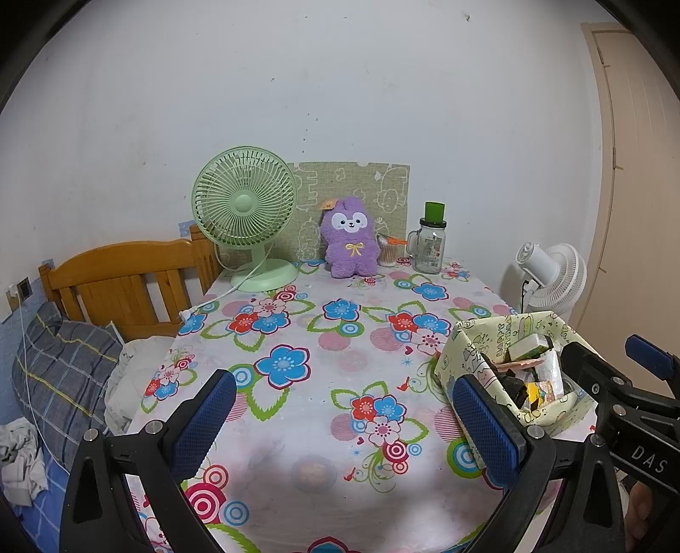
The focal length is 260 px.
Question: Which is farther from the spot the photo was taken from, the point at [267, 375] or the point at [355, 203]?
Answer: the point at [355, 203]

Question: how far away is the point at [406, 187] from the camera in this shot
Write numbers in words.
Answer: twenty-eight inches

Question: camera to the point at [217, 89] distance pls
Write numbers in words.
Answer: nineteen inches

